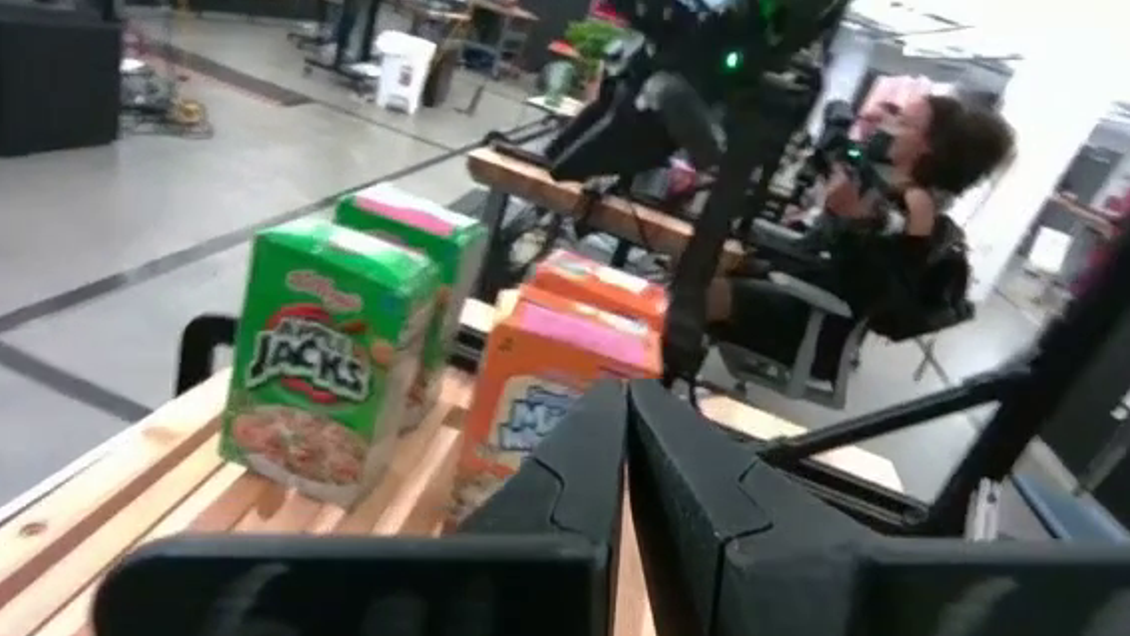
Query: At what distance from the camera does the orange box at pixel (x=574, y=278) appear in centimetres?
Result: The orange box at pixel (x=574, y=278) sits 33.2cm from the camera.
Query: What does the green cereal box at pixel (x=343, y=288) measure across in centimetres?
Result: To fit around the green cereal box at pixel (x=343, y=288), the fingers should spread 7.9cm.
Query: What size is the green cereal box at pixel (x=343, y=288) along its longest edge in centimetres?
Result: The object referred to as the green cereal box at pixel (x=343, y=288) is roughly 12.5cm long.
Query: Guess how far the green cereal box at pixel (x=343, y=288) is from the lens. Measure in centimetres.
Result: The distance between the lens and the green cereal box at pixel (x=343, y=288) is 27.4cm.
